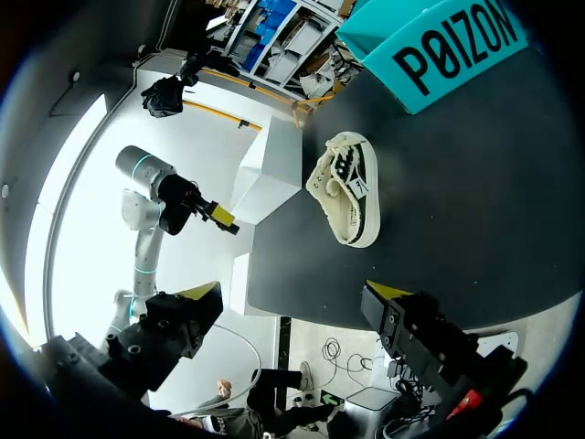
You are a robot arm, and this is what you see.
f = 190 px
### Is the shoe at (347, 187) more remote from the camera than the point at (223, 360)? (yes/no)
No

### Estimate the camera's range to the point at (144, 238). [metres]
0.392 m

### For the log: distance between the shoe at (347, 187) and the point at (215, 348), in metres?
1.738 m

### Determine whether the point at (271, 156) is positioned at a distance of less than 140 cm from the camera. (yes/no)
Yes

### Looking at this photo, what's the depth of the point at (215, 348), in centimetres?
129.7 cm

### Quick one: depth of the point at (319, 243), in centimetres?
45.5 cm

